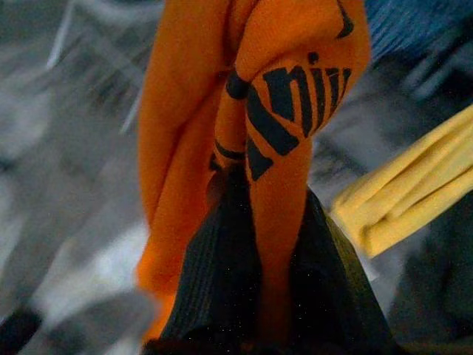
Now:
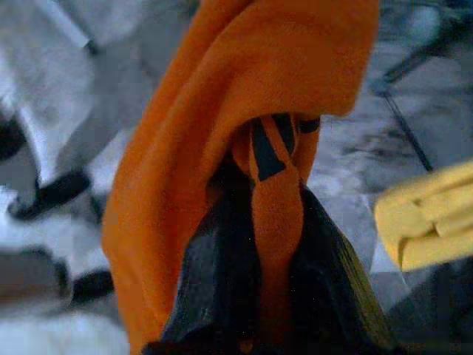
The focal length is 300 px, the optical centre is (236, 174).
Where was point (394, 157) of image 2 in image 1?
[329, 173]
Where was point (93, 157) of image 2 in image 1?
[36, 288]
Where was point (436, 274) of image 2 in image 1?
[404, 263]
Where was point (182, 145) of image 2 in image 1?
moved
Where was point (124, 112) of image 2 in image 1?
[58, 224]
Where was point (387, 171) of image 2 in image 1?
[329, 188]
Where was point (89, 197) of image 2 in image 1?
[44, 338]
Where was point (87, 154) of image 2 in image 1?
[27, 288]
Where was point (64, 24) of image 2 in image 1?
out of view
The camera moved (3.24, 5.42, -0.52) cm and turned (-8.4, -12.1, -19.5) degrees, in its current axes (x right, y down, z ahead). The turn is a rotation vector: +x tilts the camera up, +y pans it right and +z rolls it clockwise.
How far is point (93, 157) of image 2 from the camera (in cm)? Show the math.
Match in image 1: (36, 288)
Lens distortion: small
Corrected for the turn = (36, 288) rotated by (8.4, 12.1, 19.5) degrees = (105, 178)
Parallax in y = 178 − 157 = 21 px
Pixels from centre = 178 − 174 = 4 px
Depth = (focal length × move down − pixels from centre × move ahead) / parallax = (300 × 5.42 − 4 × (-0.52)) / 21 = (1626 − (-2.08)) / 21 = 1628.08 / 21 = 77.5 cm
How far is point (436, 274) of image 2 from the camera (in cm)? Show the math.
Match in image 1: (404, 263)
Lens distortion: small
Corrected for the turn = (404, 263) rotated by (8.4, 12.1, 19.5) degrees = (449, 293)
Parallax in y = 293 − 274 = 19 px
Pixels from centre = 293 − 174 = 119 px
Depth = (focal length × move down − pixels from centre × move ahead) / parallax = (300 × 5.42 − 119 × (-0.52)) / 19 = (1626 − (-61.88)) / 19 = 1687.88 / 19 = 88.8 cm
